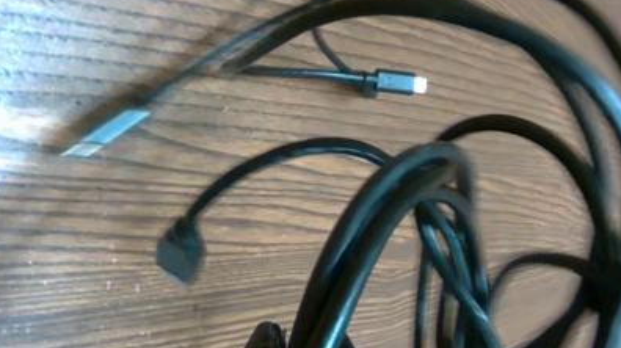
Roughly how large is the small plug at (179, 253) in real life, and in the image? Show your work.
Actual span ≈ 2.5 cm
Opposite edges: (170, 274), (194, 222)
Span in pixels = √((194 − 170)² + (274 − 222)²) = 57 px
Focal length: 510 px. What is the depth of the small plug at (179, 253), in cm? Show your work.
Depth = focal length × actual span / span in pixels = 510 × 2.5 / 57 = 22.4 cm
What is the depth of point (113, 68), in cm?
19.7
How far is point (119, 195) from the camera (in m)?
0.20
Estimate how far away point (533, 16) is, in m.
0.51
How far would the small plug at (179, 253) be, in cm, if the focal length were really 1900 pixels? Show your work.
Depth = focal length × actual span / span in pixels = 1900 × 2.5 / 57 = 83.3 cm
